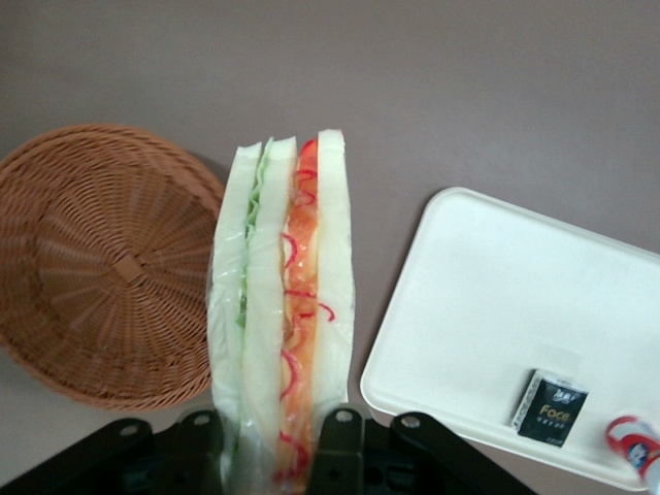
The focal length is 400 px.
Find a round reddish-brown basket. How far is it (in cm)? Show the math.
Pixel: (108, 208)
Opposite edges: (111, 125), (111, 408)
Size in pixels = 408 - 125 = 283 px
Actual size ~ 29.1 cm
Depth = focal length * actual size / size in pixels = 400 * 29.1 / 283 = 41.1 cm
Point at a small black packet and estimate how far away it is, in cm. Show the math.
Pixel: (553, 401)
Opposite edges: (535, 438), (563, 378)
Size in pixels = sqrt((563 - 535)**2 + (438 - 378)**2) = 66 px
Actual size ~ 7.5 cm
Depth = focal length * actual size / size in pixels = 400 * 7.5 / 66 = 45.5 cm
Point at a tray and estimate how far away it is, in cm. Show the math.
Pixel: (509, 291)
Opposite edges: (497, 447), (569, 225)
Size in pixels = sqrt((569 - 497)**2 + (447 - 225)**2) = 233 px
Actual size ~ 27.0 cm
Depth = focal length * actual size / size in pixels = 400 * 27.0 / 233 = 46.4 cm
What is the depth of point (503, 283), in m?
0.434
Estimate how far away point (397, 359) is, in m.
0.456
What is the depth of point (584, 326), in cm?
44.1
